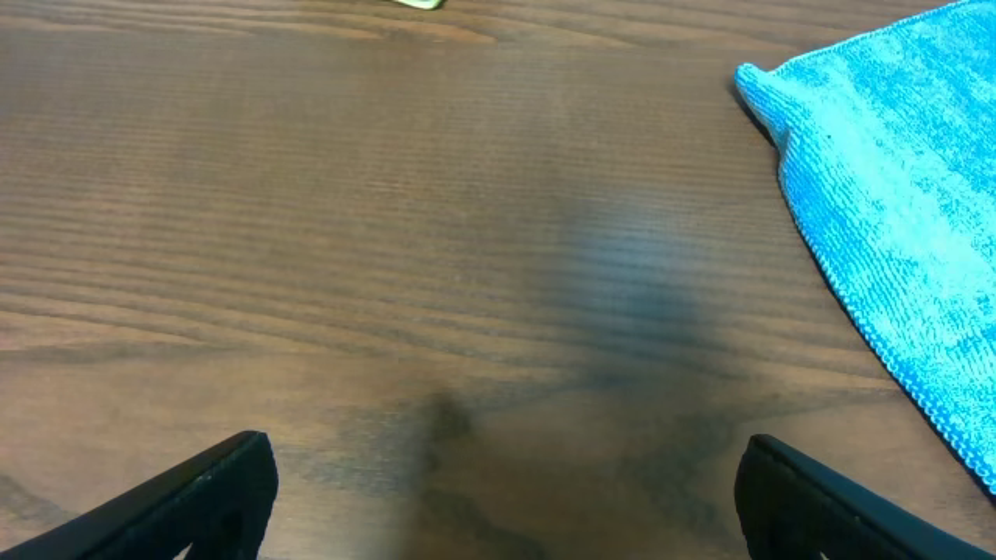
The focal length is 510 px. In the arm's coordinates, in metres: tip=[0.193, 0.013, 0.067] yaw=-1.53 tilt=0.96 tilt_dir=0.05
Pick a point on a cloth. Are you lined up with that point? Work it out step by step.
Cloth: pixel (873, 108)
Going straight down, the gripper lands at: (503, 501)
Gap right in the picture ~ 0.173 m
Gap up in the picture ~ 0.169 m
Picture right, in the arm's axes = (cos(yaw), sin(yaw)) = (cos(-1.53), sin(-1.53)) = (0.041, -0.999)
Picture up, in the arm's axes = (-sin(yaw), cos(yaw)) = (0.999, 0.041)
Move = gap right * picture right + gap up * picture up = 0.173 * (0.041, -0.999) + 0.169 * (0.999, 0.041) = (0.176, -0.166) m
Goal = tip + move = (0.193, 0.013) + (0.176, -0.166) = (0.369, -0.153) m
Length of the move = sqrt(0.176**2 + (-0.166)**2) = 0.242 m
Lined up (within 0.02 m)? 0.242 >= 0.02, so no
